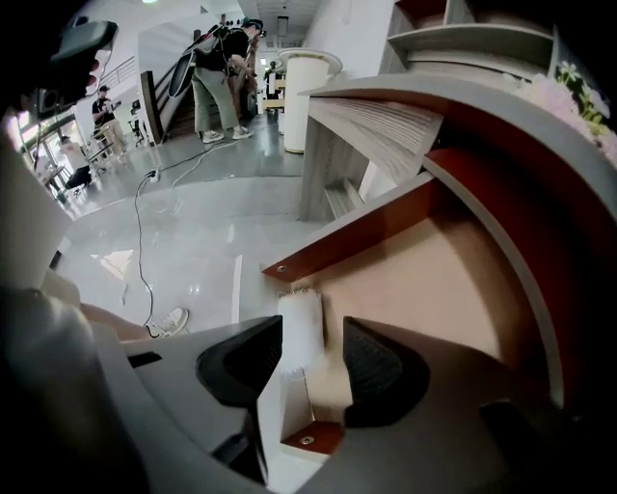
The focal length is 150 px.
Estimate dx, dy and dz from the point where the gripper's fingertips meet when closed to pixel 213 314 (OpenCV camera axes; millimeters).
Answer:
(-437, 261, 456)

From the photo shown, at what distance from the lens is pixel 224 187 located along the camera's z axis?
73.9 centimetres

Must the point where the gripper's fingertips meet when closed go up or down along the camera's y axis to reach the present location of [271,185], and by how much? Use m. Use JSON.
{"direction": "up", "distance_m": 0.407}

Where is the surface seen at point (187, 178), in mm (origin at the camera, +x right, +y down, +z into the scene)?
(-777, -424, 713)

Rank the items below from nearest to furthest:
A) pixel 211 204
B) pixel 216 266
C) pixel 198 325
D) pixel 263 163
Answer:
pixel 198 325 → pixel 216 266 → pixel 211 204 → pixel 263 163

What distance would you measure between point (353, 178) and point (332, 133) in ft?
0.928

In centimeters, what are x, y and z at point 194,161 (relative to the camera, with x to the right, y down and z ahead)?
(-92.2, -67.0, 88.0)

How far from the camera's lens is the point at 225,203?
2.645 ft

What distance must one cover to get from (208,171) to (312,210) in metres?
0.749

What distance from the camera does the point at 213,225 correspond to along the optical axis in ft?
2.762

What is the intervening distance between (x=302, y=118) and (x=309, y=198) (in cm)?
66.5

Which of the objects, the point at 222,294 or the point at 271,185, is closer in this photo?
the point at 222,294

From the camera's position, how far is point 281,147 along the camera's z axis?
115.9 cm

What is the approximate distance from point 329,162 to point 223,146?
3.809 feet

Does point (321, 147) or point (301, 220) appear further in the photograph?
point (301, 220)

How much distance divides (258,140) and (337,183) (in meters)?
1.113

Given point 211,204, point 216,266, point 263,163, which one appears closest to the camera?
point 216,266

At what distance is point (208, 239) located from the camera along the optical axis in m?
0.778

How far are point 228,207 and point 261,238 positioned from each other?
0.990 feet

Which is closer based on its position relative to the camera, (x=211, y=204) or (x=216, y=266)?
(x=216, y=266)

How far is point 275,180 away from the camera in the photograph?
0.792 m

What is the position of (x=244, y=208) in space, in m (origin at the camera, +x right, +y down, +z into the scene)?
(-0.420, -0.236, 0.869)

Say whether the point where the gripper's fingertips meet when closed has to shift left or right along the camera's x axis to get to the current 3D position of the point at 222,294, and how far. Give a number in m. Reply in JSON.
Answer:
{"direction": "left", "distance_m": 0.416}

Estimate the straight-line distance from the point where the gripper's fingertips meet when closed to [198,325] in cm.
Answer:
72.5

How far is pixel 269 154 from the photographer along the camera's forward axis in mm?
1011

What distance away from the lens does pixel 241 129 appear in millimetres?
1263

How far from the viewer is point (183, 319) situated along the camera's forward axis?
0.509 m
